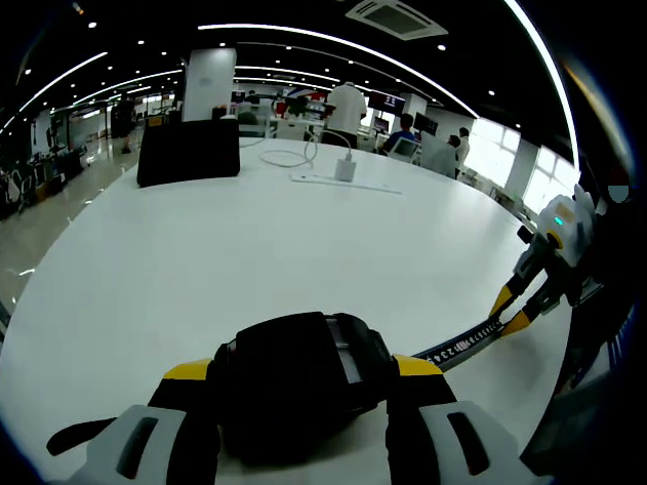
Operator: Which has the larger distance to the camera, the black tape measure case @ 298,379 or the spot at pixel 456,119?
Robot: the spot at pixel 456,119
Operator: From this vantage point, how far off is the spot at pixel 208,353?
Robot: approximately 13 centimeters
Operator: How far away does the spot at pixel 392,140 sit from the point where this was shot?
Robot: approximately 287 centimeters
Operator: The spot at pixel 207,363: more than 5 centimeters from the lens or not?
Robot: yes
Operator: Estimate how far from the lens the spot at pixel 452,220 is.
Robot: approximately 50 centimeters
